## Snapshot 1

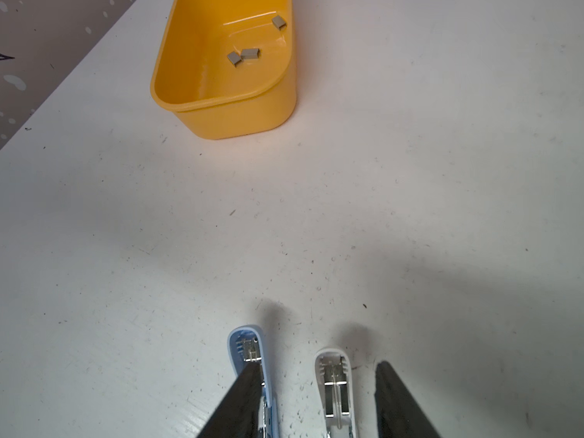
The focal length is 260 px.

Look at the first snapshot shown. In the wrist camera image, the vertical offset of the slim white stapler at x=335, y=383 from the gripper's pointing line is 4 inches down.
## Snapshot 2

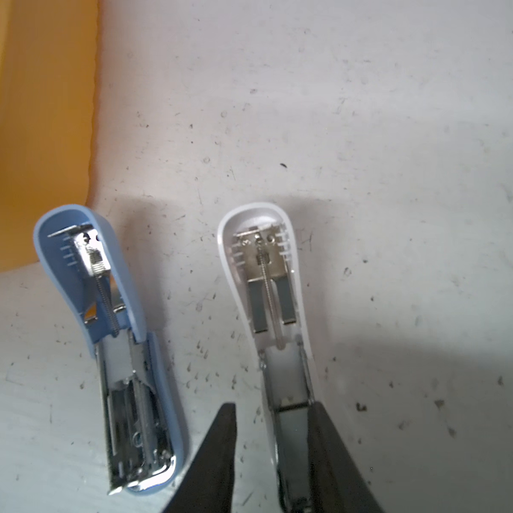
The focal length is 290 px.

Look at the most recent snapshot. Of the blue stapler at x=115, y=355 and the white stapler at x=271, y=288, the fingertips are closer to the white stapler.
